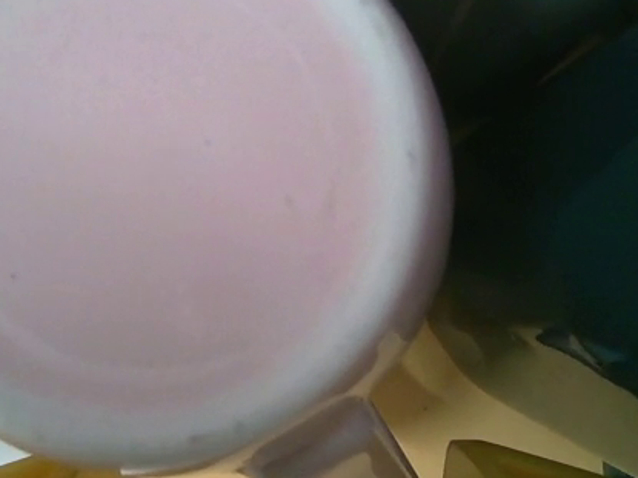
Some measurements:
Input: distance from camera to the spot at pixel (412, 414)?
Output: 15.2 cm
Input: Find which of the spot at pixel (506, 400) and the spot at pixel (331, 297) lies farther from the camera.
Output: The spot at pixel (506, 400)
Input: From the camera, how far is the spot at pixel (172, 340)?
Output: 4.8 cm
Input: What is the depth value of the spot at pixel (349, 385)?
Output: 5.0 cm
Input: Determine whether the spot at pixel (311, 152) is positioned at a distance of less than 8 cm from the camera. (yes/no)
Output: Yes
Input: Along the viewing direction, how far away is the spot at pixel (88, 5)?
Output: 4.9 cm
